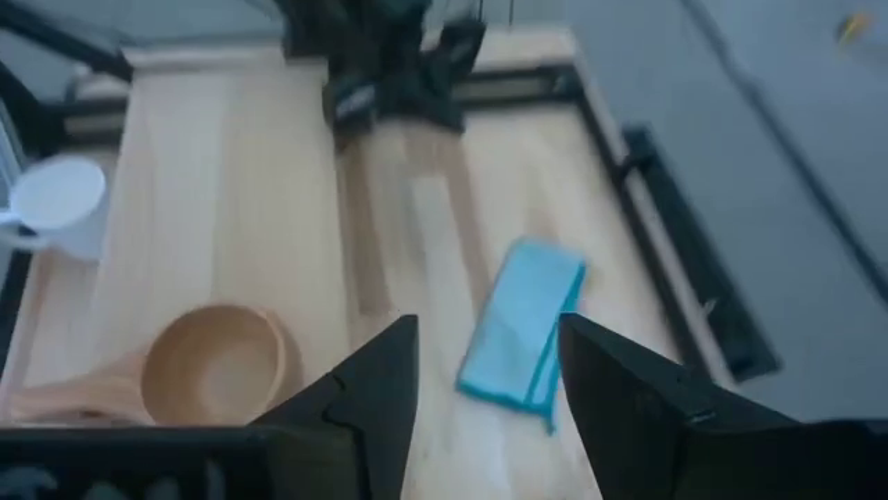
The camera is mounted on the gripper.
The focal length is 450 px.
Query: In the camera image, does the wooden cup fail to be on the gripper's right?
Result: yes
Query: Suppose you stand behind the camera facing the same way. Which shoulder, right or left, is the wooden cup farther from?
Result: right
